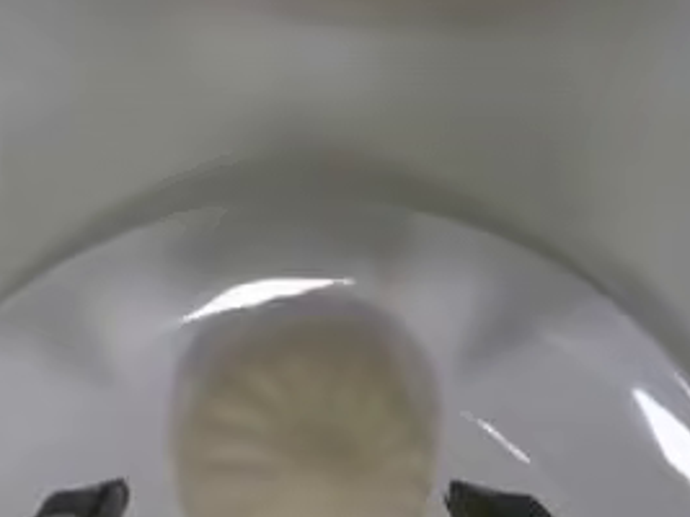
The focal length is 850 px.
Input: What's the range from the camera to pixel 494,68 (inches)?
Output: 12.4 inches
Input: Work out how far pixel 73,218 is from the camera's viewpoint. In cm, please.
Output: 28.1 centimeters
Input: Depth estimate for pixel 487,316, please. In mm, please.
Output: 272 millimeters
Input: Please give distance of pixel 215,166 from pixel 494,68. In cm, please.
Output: 10.7 centimeters
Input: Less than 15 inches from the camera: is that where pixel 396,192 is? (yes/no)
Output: yes
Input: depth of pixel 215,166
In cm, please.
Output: 29.2 centimeters
